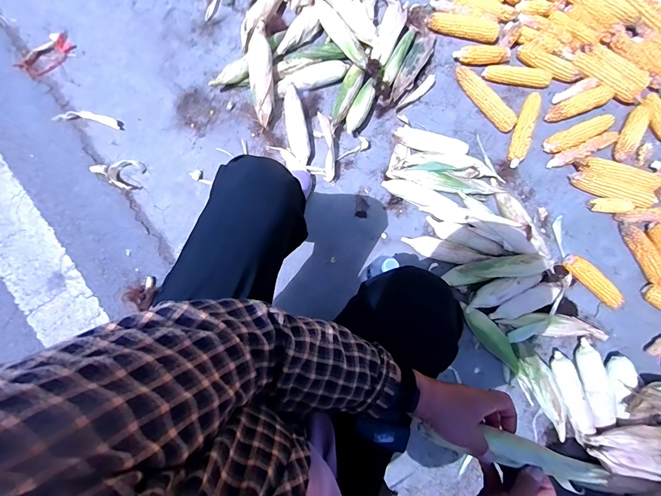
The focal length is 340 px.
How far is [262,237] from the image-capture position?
45.3 cm

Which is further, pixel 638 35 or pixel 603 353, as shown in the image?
pixel 638 35

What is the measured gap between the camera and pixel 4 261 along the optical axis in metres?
0.87

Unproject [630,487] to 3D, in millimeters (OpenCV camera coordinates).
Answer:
(727, 580, 830)

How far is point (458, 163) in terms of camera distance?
0.89m

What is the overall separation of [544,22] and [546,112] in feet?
0.96

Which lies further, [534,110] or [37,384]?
[534,110]

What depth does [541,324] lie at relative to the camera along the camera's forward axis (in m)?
0.84

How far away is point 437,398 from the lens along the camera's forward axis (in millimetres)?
410

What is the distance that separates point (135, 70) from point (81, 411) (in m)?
1.10

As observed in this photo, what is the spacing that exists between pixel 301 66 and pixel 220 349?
2.946 ft

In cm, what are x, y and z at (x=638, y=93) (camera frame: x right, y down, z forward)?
(86.1, -43.3, 95.8)

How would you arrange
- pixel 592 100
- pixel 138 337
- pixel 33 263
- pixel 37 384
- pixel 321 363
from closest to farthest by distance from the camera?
pixel 37 384 → pixel 138 337 → pixel 321 363 → pixel 33 263 → pixel 592 100

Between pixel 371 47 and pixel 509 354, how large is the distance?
87.8 cm

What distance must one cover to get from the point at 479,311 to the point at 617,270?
0.42 meters

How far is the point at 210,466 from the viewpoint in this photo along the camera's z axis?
0.21 meters

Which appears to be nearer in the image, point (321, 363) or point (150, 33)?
point (321, 363)

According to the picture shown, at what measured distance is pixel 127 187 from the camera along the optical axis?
3.014 feet

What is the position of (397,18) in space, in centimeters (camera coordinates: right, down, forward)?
(19.0, -65.2, 97.3)

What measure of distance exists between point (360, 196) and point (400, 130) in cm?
20.7

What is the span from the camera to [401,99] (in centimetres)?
97.9

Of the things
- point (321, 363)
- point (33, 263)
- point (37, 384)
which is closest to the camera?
point (37, 384)

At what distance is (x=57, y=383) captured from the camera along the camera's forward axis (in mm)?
172
